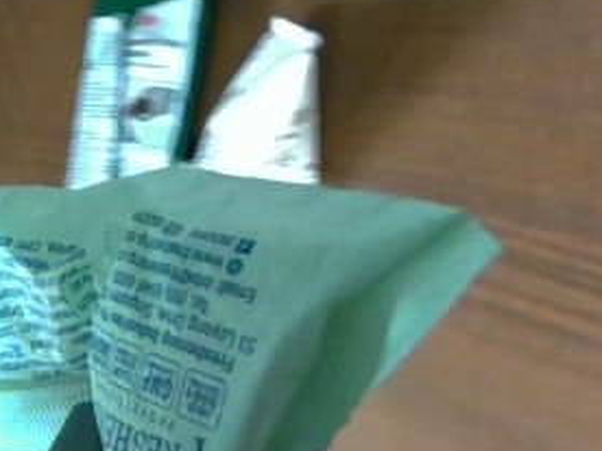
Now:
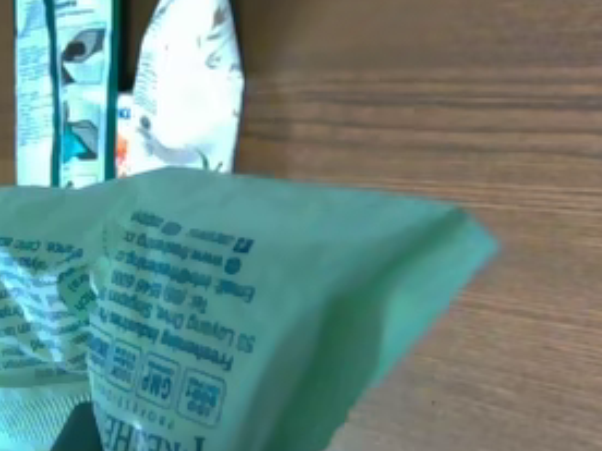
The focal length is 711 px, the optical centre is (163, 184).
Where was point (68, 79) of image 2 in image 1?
[129, 136]
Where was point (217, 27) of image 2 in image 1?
[295, 126]
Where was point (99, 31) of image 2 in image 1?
[169, 92]
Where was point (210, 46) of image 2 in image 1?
[284, 145]
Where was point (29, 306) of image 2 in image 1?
moved
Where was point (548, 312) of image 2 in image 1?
out of view
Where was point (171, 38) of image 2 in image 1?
[243, 127]
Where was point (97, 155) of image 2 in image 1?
hidden
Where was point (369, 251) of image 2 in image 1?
on the gripper
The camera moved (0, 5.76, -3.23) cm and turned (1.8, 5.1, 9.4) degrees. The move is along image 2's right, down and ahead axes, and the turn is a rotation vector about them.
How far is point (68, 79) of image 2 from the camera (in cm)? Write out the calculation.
In image 1: (129, 136)
Lens distortion: small
Corrected for the turn = (129, 136) rotated by (-1.8, -5.1, -9.4) degrees = (60, 169)
Disparity in y = 169 - 79 = 90 px
Pixels from centre = 169 - 184 = -15 px
Depth = (focal length * move down - pixels from centre * move ahead) / disparity = (711 * 5.76 - (-15) * (-3.23)) / 90 = (4095.36 - 48.45) / 90 = 4046.91 / 90 = 45.0 cm
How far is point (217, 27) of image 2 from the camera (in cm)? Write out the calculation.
In image 1: (295, 126)
Lens distortion: small
Corrected for the turn = (295, 126) rotated by (-1.8, -5.1, -9.4) degrees = (221, 134)
Disparity in y = 134 - 27 = 107 px
Pixels from centre = 134 - 184 = -50 px
Depth = (focal length * move down - pixels from centre * move ahead) / disparity = (711 * 5.76 - (-50) * (-3.23)) / 107 = (4095.36 - 161.5) / 107 = 3933.86 / 107 = 36.8 cm
